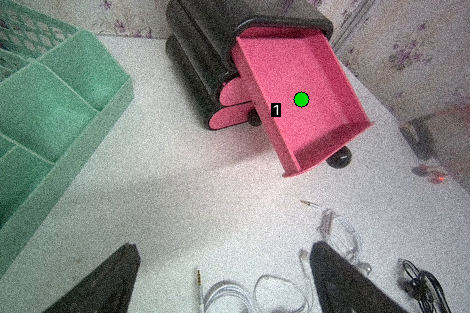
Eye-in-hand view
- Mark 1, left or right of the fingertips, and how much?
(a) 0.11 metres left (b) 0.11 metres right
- b
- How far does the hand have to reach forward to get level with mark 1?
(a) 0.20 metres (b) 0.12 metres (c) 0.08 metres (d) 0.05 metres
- a
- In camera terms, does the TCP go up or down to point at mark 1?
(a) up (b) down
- a
